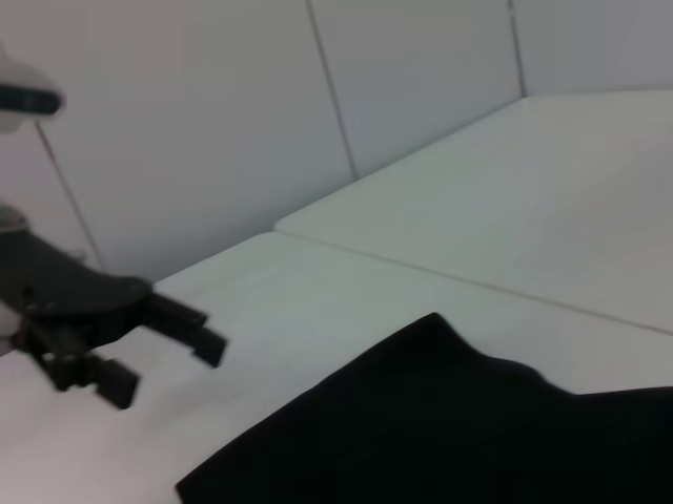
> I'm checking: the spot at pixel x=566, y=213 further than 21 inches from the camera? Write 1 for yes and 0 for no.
1
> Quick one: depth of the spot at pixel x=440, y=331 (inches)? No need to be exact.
Maybe 20 inches.
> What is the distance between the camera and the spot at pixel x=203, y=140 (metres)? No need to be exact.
0.84 metres, roughly.
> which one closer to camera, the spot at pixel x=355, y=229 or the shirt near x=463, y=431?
The shirt near x=463, y=431 is the nearer one.
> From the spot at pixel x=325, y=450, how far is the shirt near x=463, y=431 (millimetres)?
Around 91 millimetres, point to point.
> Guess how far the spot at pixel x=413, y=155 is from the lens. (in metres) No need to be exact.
Around 1.01 metres.
